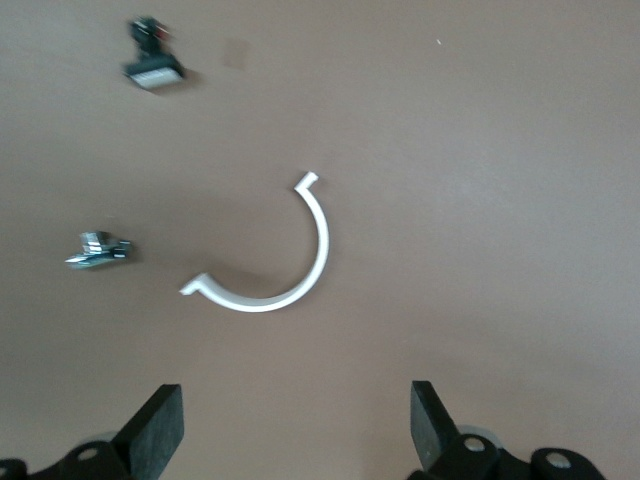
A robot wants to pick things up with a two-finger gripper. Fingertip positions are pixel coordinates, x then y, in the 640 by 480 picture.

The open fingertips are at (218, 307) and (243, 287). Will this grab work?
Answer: Yes

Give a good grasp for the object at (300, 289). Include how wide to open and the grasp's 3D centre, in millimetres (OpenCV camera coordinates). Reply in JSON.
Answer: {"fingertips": [[291, 276], [310, 297]], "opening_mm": 33, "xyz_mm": [-25, 49, 446]}

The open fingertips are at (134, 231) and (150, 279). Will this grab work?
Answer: No

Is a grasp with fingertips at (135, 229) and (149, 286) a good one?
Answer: No

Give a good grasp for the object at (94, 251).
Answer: [[89, 222], [106, 271]]

